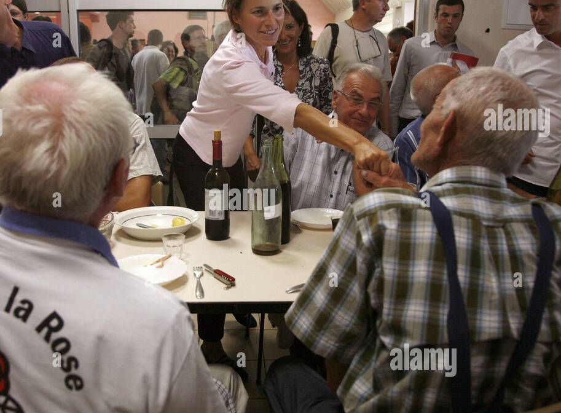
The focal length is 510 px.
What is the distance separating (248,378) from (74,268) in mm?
1883

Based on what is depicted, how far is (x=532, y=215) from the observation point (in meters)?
1.10

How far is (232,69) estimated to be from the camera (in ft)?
7.40

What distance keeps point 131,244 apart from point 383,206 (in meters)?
1.12

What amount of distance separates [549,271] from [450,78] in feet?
5.91

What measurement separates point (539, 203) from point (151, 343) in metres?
0.86

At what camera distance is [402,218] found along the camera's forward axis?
1.05 meters

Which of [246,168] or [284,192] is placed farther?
[246,168]

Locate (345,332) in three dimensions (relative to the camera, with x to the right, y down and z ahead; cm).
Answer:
(14, 28, 115)

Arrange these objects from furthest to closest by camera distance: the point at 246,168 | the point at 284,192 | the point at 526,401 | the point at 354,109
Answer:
the point at 246,168 → the point at 354,109 → the point at 284,192 → the point at 526,401

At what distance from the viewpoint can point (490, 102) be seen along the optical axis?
1173 millimetres

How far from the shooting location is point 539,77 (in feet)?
10.5

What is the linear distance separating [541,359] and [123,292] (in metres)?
0.86

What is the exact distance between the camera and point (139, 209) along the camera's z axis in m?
2.12

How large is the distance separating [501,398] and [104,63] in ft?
13.6

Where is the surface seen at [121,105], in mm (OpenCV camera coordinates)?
(-272, -173, 858)

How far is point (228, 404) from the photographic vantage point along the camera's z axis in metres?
1.13

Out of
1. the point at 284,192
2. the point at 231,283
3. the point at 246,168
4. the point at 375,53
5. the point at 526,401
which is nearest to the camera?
the point at 526,401

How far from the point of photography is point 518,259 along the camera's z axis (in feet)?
3.48

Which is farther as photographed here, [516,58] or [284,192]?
[516,58]

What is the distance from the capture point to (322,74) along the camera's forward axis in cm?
325

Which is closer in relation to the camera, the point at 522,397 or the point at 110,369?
the point at 110,369

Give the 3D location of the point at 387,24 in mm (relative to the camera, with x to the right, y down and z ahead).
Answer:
(1589, -2731, 7894)
